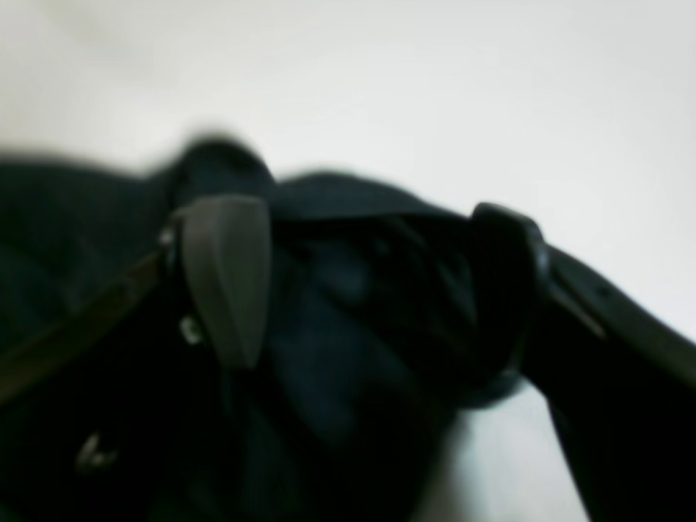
- pixel (x=679, y=374) compared to pixel (x=206, y=24), nearer: Pixel (x=679, y=374)
- far object pixel (x=339, y=118) vs pixel (x=65, y=68): Pixel (x=65, y=68)
- depth at pixel (x=92, y=64): 7.8 inches
- range to pixel (x=132, y=62): 7.6 inches
- camera-to-pixel (x=134, y=100) distance: 7.3 inches
- distance between pixel (x=206, y=24) and pixel (x=339, y=118): 3.5 inches
